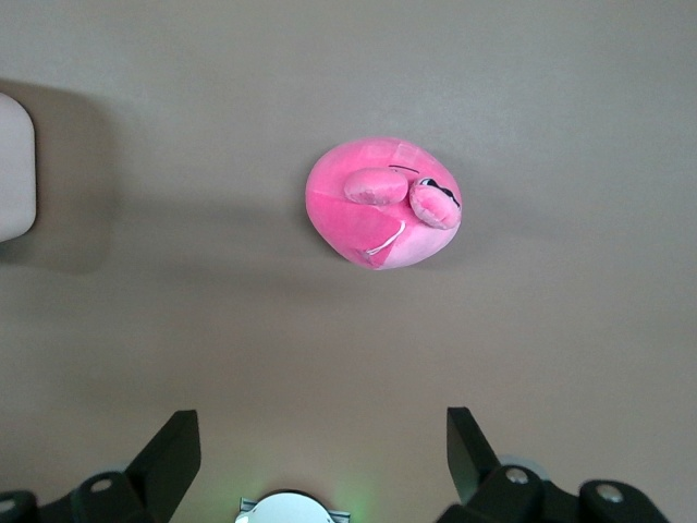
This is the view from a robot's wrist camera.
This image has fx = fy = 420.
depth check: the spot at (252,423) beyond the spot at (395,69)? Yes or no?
Yes.
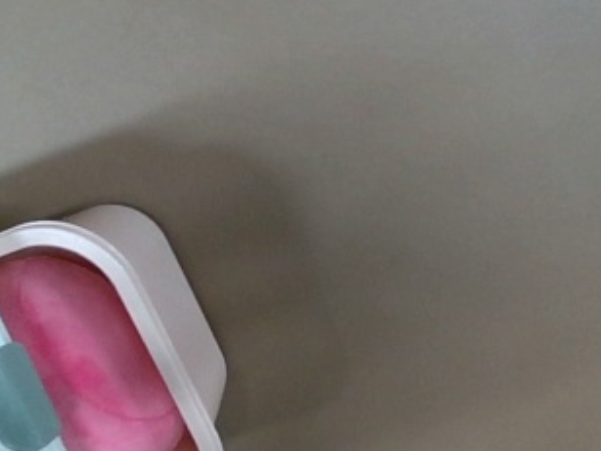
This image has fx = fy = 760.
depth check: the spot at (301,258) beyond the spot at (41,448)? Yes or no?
Yes.
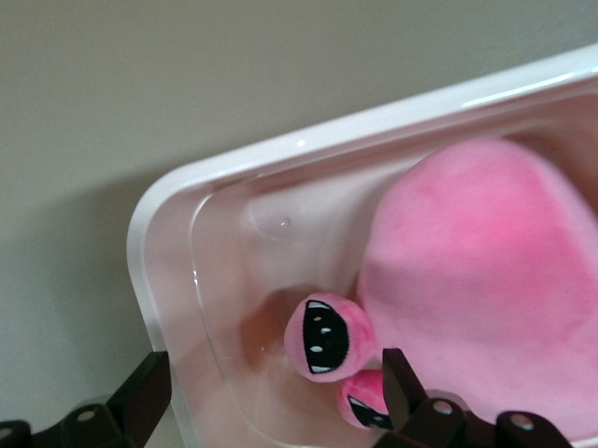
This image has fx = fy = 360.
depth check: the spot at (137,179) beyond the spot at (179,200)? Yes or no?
Yes.
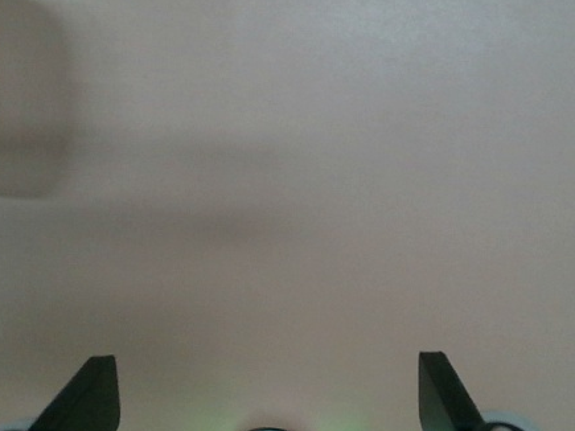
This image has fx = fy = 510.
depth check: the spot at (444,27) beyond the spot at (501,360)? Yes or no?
No.
